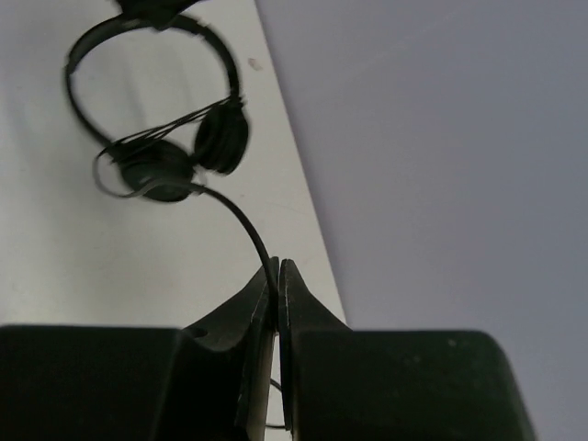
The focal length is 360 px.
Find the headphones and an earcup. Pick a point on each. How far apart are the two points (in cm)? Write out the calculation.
Headphones: pixel (143, 156), depth ≈ 31.8 cm
Earcup: pixel (221, 140), depth ≈ 34.6 cm
Difference across the image ≈ 6.7 cm
Depth difference = 34.6 - 31.8 = 2.8 cm
Distance = √(difference across the image² + depth difference²) = √(6.7² + 2.8²) = 7.3 cm
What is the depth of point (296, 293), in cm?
10.3
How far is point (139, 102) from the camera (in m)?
0.491
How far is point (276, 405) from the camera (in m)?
0.062
